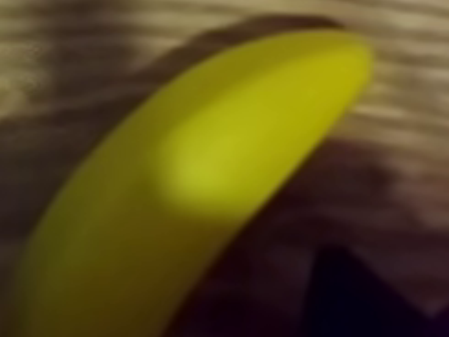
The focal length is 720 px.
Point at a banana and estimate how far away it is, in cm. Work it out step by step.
Pixel: (184, 202)
Opposite edges: (76, 171), (210, 264)
Span in the image = √((210 - 76)² + (264 - 171)²) = 163 px
Physical span ≈ 2.8 cm
Depth = focal length × physical span / span in the image = 720 × 2.8 / 163 = 12.4 cm
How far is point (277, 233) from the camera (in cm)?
15.1
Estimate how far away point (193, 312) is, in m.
0.155
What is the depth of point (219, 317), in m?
0.155
